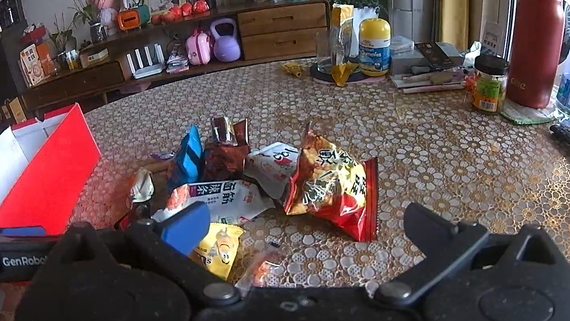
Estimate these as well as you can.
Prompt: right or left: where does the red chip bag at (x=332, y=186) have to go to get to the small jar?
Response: right

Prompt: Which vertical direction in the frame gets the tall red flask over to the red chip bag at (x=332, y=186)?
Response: down

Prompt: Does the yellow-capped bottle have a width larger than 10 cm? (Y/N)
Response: N.

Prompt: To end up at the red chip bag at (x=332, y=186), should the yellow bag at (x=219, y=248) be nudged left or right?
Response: right

